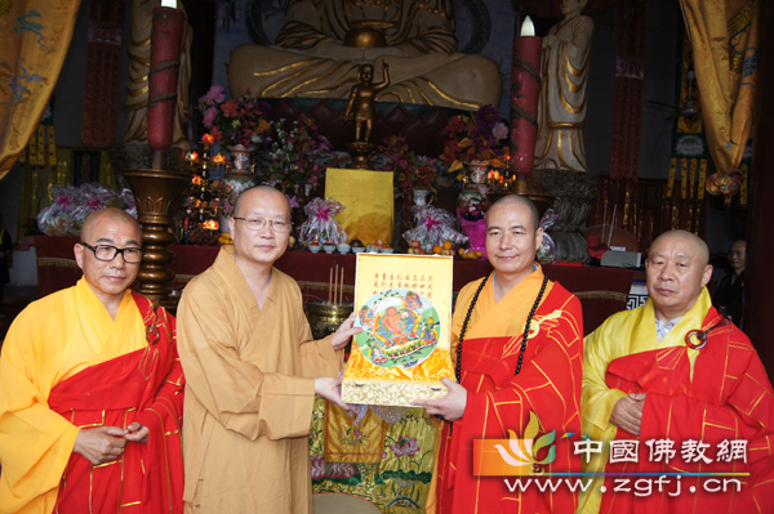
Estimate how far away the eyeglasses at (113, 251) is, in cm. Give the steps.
Edges: (80, 243), (143, 250)
True size ≈ 17.3 cm
Size in pixels = sqrt((143 - 80)^2 + (250 - 243)^2) = 63 px
Focal length ≈ 580 px
Distance = focal length * true size / size in pixels = 580 * 17.3 / 63 = 159.3 cm
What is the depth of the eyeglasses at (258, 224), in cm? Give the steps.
Edges: (233, 219), (291, 224)
True size ≈ 16.7 cm
Size in pixels = sqrt((291 - 233)^2 + (224 - 219)^2) = 58 px
Distance = focal length * true size / size in pixels = 580 * 16.7 / 58 = 167.0 cm
